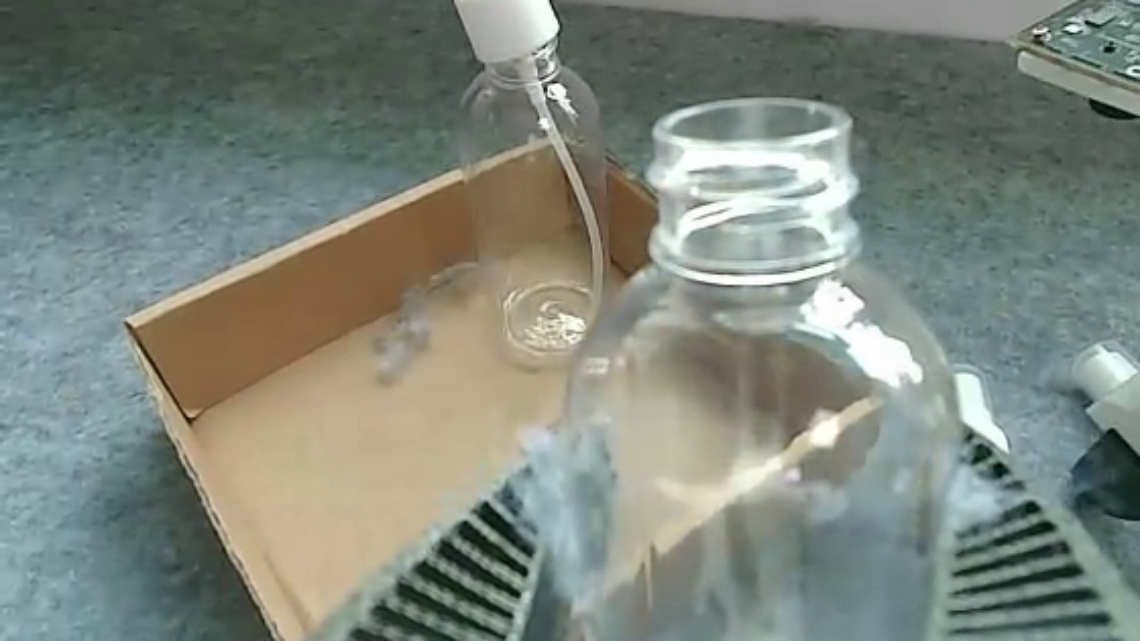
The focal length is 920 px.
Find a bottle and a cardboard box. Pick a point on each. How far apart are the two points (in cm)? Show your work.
Bottle: pixel (532, 151), depth ≈ 25.1 cm
Cardboard box: pixel (318, 462), depth ≈ 27.5 cm
Difference across the image ≈ 11.1 cm
Depth difference = 27.5 - 25.1 = 2.4 cm
Straight-line distance = sqrt(difference across the image^2 + depth difference^2) = sqrt(11.1^2 + 2.4^2) = 11.4 cm
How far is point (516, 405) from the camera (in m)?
0.289
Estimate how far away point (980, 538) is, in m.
0.103
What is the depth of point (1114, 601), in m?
0.090
